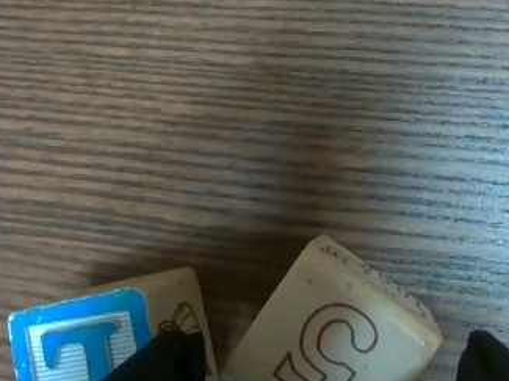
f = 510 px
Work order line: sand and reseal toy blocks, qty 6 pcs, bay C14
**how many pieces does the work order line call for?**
6 pcs

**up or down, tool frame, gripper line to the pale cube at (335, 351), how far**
up 0.4 cm

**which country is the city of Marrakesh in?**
Marrakesh is in Morocco.

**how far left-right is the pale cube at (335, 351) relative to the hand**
right 0.5 cm

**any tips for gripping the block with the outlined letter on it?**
Line the jaws up with two opposite flat faces, since it sits at an angle, and close gently so it doesn't twist.

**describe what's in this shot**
Two wooden alphabet blocks sit at the bottom of the frame on a streaky brown wood-grain surface, with dark gripper tips at the lower edge.

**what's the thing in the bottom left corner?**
It's a wooden alphabet block with a blue-painted face.

